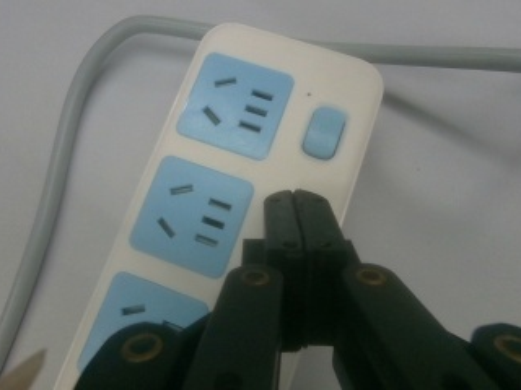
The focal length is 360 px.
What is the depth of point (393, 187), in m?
0.15
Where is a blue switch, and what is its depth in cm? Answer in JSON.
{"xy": [323, 132], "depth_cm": 12.3}
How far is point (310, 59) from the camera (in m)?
0.13
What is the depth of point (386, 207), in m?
0.15
